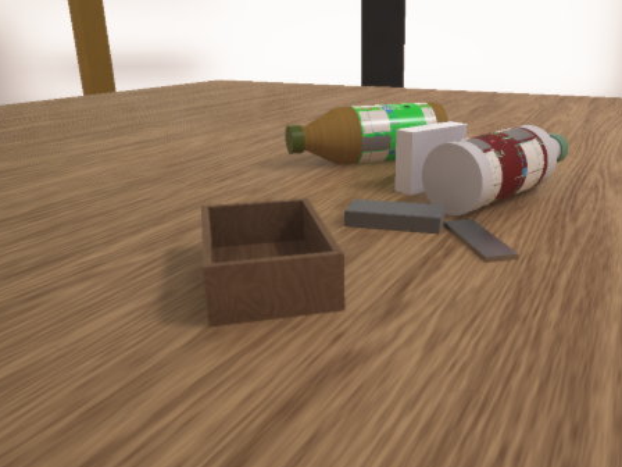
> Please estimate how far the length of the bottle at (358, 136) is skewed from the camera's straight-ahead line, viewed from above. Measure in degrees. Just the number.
73
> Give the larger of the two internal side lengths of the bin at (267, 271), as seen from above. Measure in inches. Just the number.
4
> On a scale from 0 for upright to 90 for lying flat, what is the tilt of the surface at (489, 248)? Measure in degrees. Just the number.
89
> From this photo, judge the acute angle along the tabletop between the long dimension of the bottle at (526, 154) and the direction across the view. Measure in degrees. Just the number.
42
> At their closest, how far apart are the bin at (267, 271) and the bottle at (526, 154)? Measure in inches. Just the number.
5
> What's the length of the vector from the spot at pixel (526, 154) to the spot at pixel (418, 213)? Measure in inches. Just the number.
5
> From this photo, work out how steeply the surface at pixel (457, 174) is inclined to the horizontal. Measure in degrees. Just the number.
90
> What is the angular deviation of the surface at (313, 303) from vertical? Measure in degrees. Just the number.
0
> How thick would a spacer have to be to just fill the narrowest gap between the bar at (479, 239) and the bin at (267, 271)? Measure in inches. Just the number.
4
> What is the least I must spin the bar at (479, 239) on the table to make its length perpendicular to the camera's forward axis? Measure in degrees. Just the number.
81
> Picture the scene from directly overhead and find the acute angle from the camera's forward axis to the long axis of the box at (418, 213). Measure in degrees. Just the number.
71
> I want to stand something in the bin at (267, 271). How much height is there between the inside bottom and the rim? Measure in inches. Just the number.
1
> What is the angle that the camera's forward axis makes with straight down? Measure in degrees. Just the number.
71
